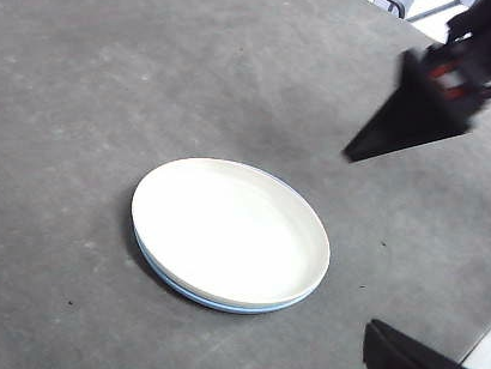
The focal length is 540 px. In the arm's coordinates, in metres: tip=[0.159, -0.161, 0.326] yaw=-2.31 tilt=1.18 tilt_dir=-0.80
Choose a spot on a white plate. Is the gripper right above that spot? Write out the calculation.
White plate: at (226, 230)
Where the gripper would land: below the picture
Offset right in the picture ≈ 0.101 m
Offset up in the picture ≈ 0.327 m
Picture right, in the arm's axes = (cos(yaw), sin(yaw)) = (cos(-2.31), sin(-2.31)) = (-0.674, -0.739)
Picture up, in the arm's axes = (-sin(yaw), cos(yaw)) = (0.739, -0.674)
Move = offset right * picture right + offset up * picture up = 0.101 * (-0.674, -0.739) + 0.327 * (0.739, -0.674) = (0.174, -0.295) m
New position = tip + move = (0.159, -0.161) + (0.174, -0.295) = (0.333, -0.456) m
Length of the move = sqrt(0.174^2 + (-0.295)^2) = 0.342 m
Lined up (within 0.02 m)? 0.342 >= 0.02, so no
